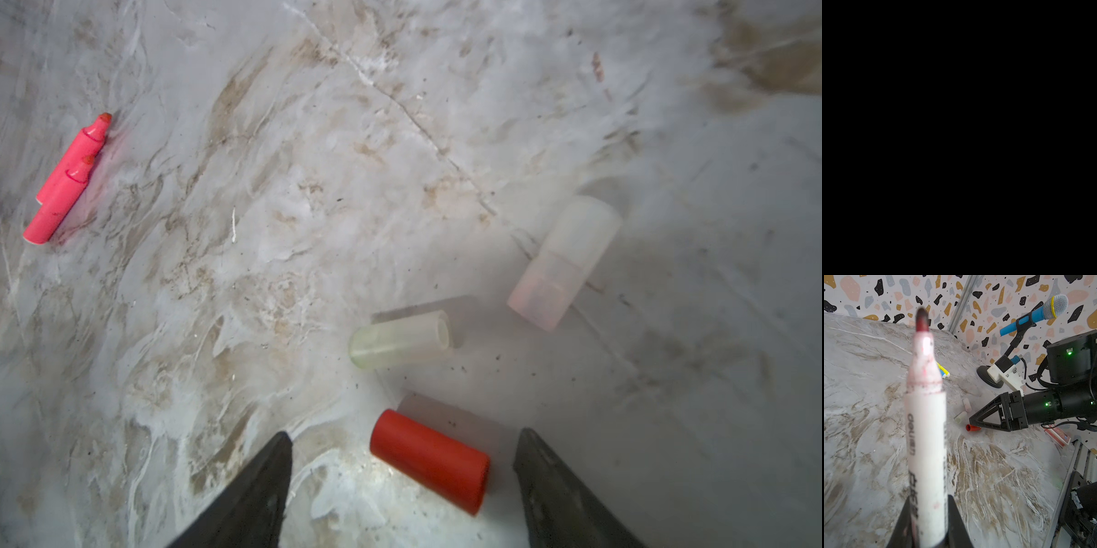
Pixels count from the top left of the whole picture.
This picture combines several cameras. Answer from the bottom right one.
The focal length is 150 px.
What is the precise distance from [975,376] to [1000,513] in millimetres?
424

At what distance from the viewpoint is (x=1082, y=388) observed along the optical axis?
0.954ft

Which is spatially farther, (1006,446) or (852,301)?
(852,301)

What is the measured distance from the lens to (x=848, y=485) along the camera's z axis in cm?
17.4

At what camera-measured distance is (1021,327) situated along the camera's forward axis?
53.2 centimetres

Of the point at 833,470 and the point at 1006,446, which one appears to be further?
the point at 1006,446

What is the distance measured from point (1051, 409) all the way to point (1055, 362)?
0.243ft

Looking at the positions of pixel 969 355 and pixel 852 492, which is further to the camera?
pixel 969 355

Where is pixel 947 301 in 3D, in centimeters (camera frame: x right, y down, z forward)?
(-6.4, -47.4, 72.4)

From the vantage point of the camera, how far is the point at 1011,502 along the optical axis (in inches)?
11.92

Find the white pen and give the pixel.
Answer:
(927, 429)

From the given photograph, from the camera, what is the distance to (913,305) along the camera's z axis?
1.998ft

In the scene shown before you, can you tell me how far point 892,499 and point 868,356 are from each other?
0.33 m

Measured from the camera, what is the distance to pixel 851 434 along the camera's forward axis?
214 mm

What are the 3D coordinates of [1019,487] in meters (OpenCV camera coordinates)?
(0.116, 0.147, 0.336)

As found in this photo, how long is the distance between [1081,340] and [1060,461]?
13.67 inches

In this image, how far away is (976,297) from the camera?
741 mm

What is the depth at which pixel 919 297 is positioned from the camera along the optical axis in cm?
60.8
